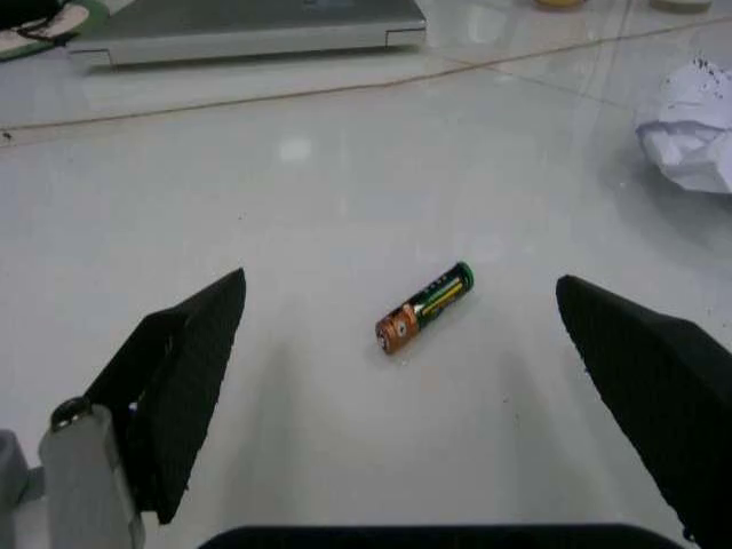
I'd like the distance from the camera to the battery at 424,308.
That's 13.3 centimeters.
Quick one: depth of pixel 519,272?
Looks like 15.6 centimeters.
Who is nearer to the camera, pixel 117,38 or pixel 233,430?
It looks like pixel 233,430 is nearer.
